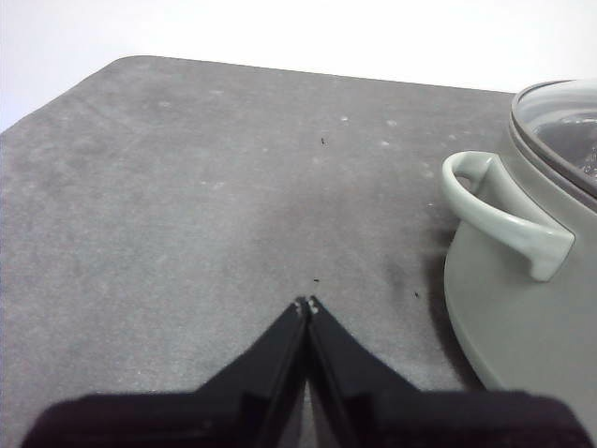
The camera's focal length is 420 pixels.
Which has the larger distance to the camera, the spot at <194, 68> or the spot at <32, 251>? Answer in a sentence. Given the spot at <194, 68> and the spot at <32, 251>, the farther one from the lens is the spot at <194, 68>.
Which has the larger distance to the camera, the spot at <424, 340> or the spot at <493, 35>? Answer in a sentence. Given the spot at <424, 340> and the spot at <493, 35>, the farther one from the lens is the spot at <493, 35>.
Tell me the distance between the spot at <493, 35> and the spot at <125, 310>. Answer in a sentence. The straight-line distance between the spot at <493, 35> and the spot at <125, 310> is 68.6 cm.
